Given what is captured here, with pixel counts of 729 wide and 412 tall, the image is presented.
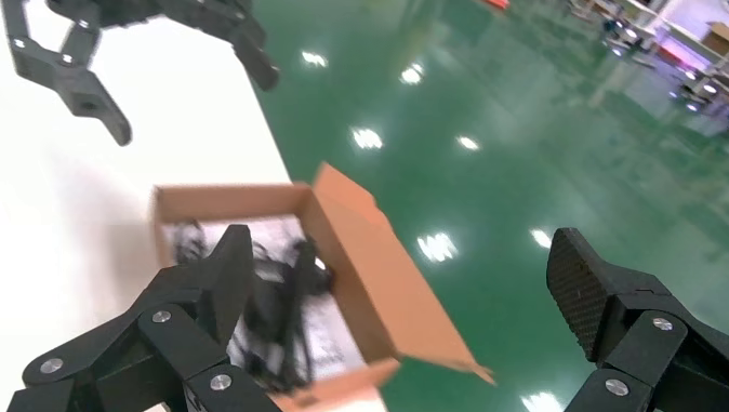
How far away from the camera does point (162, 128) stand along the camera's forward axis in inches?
23.74

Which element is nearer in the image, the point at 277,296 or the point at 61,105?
the point at 277,296

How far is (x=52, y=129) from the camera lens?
539mm

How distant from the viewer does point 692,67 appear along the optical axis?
522.8cm

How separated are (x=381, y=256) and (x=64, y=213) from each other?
0.337 meters

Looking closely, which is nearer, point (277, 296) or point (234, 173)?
point (277, 296)

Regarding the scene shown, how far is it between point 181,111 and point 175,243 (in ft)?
0.771

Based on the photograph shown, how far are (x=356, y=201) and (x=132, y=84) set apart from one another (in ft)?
1.119

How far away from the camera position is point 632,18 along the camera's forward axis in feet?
17.706

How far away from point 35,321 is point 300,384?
226 mm

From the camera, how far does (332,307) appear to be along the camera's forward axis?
515 millimetres

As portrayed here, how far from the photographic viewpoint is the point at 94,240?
0.462 metres

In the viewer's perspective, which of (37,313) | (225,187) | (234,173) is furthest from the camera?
(234,173)

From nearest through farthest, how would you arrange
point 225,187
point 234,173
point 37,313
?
point 37,313
point 225,187
point 234,173

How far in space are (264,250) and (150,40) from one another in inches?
16.80

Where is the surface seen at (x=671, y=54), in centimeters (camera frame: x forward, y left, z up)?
(532.6, -352.8, 174.3)

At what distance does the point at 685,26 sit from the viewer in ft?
16.874

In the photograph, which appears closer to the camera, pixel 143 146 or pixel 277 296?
pixel 277 296

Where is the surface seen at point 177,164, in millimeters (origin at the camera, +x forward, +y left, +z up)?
(568, 222, 49)

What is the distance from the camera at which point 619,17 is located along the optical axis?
545.8cm

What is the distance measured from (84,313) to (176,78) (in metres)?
0.390

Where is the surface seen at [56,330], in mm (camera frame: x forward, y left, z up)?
(393, 256, -104)

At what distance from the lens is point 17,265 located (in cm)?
41.9
